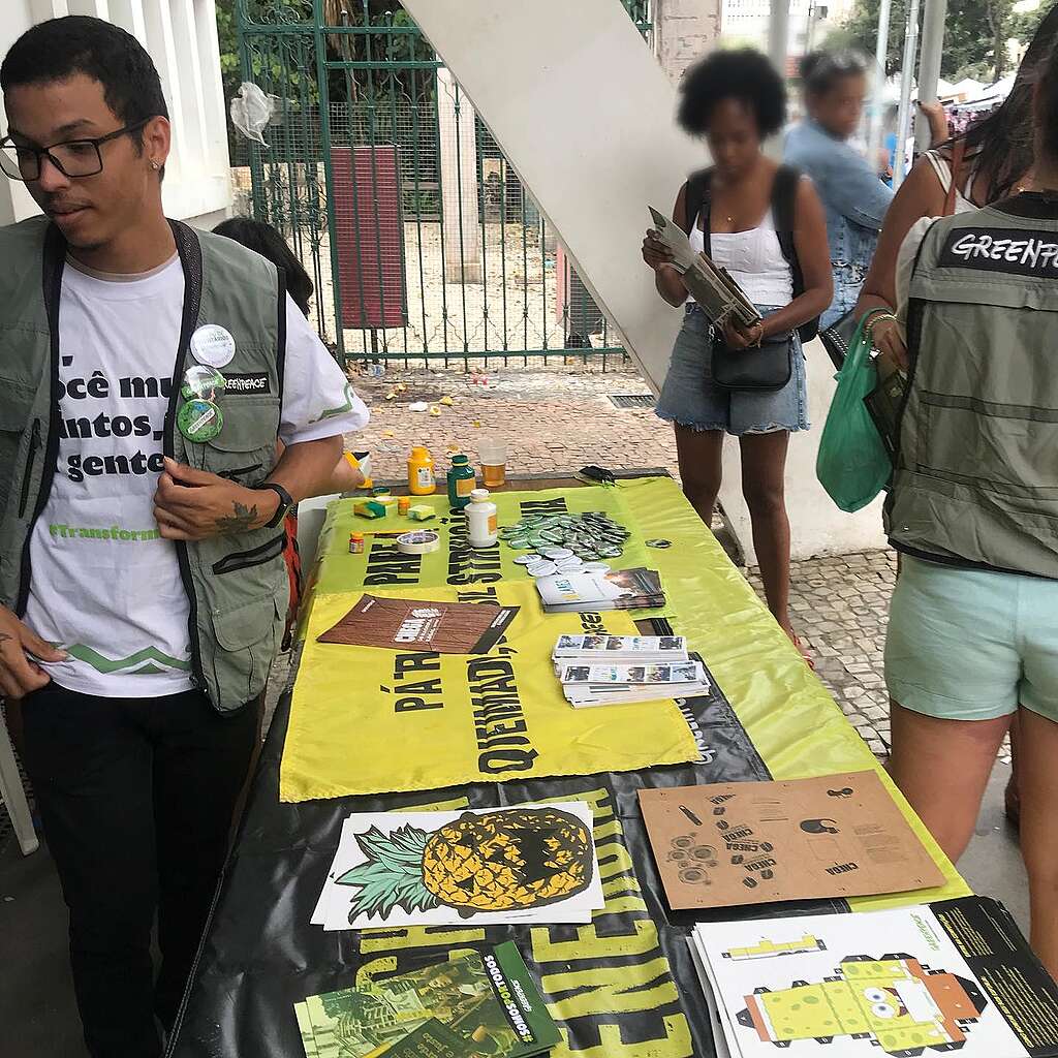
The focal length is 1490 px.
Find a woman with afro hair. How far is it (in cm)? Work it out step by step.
Location: (765, 277)
Endpoints: (736, 53), (795, 642)
Size in the image = sqrt((795 - 736)**2 + (642 - 53)**2) = 592 px
Actual size ~ 143.6 cm
Distance = focal length * actual size / size in the image = 1490 * 143.6 / 592 = 361.4 cm
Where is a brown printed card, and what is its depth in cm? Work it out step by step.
Location: (783, 841)
Endpoints: (650, 837), (923, 845)
Size in the image = sqrt((923 - 650)**2 + (845 - 837)**2) = 273 px
Actual size ~ 42.6 cm
Distance = focal length * actual size / size in the image = 1490 * 42.6 / 273 = 232.5 cm
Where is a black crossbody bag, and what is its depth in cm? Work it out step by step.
Location: (776, 347)
Endpoints: (760, 392), (778, 169)
Size in the image = sqrt((778 - 760)**2 + (392 - 169)**2) = 224 px
Actual size ~ 53.5 cm
Distance = focal length * actual size / size in the image = 1490 * 53.5 / 224 = 355.9 cm
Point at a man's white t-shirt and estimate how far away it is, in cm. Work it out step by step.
Location: (120, 479)
Endpoints: (85, 692), (177, 260)
Size in the image = sqrt((177 - 85)**2 + (692 - 260)**2) = 442 px
Actual size ~ 68.6 cm
Distance = focal length * actual size / size in the image = 1490 * 68.6 / 442 = 231.3 cm
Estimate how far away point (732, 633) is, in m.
2.910
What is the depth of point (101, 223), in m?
2.226
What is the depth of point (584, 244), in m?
4.215
